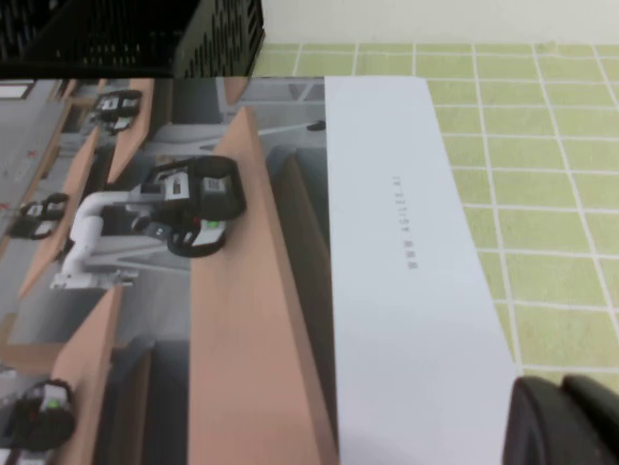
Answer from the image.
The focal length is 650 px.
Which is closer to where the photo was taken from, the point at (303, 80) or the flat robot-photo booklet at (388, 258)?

the flat robot-photo booklet at (388, 258)

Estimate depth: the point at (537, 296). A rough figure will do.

13 inches

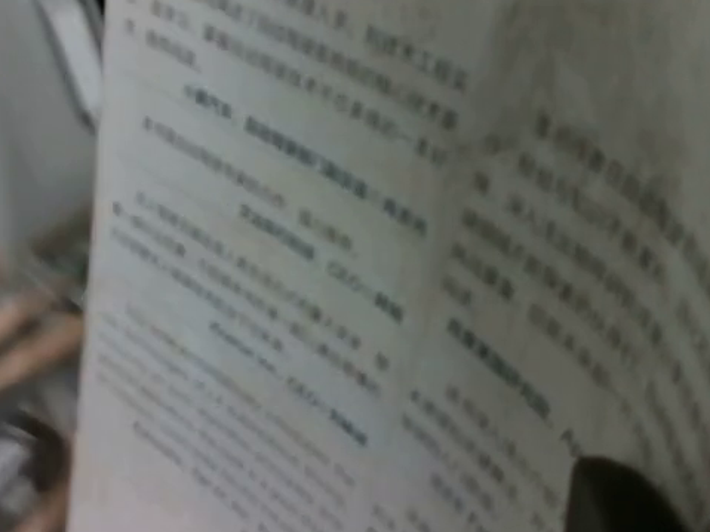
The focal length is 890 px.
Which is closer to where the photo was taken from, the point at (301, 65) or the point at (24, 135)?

the point at (301, 65)

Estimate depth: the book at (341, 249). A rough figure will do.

5 inches

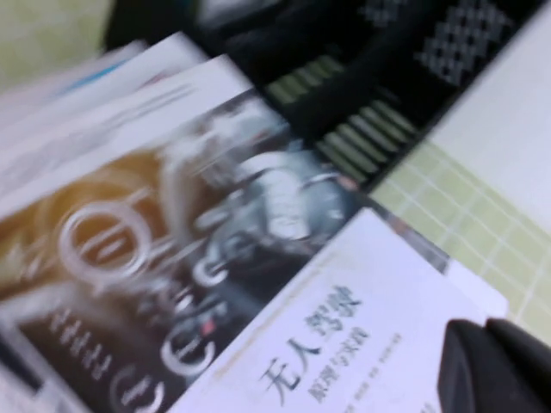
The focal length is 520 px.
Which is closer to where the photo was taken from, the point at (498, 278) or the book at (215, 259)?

the book at (215, 259)

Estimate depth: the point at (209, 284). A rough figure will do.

9 inches

